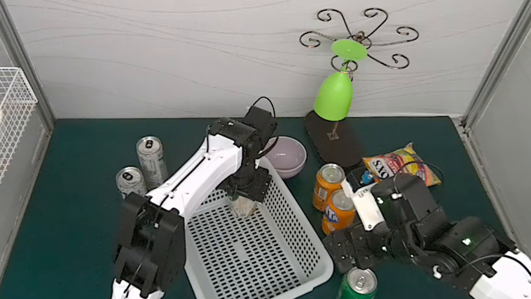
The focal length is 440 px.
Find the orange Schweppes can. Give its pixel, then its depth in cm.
(337, 216), 93.8 cm
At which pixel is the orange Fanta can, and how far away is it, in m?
(329, 176), 0.990 m
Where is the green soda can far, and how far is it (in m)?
(357, 290), 0.812 m
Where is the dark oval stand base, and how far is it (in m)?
(333, 142), 1.186 m
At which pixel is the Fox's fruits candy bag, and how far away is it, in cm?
(402, 161), 111.4 cm
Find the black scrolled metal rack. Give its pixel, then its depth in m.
(355, 46), 0.949 m
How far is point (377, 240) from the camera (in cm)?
65.3
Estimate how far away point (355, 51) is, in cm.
93.7
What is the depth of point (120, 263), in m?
0.63
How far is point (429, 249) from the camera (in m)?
0.55
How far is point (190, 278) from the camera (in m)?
0.83
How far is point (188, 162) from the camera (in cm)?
68.0
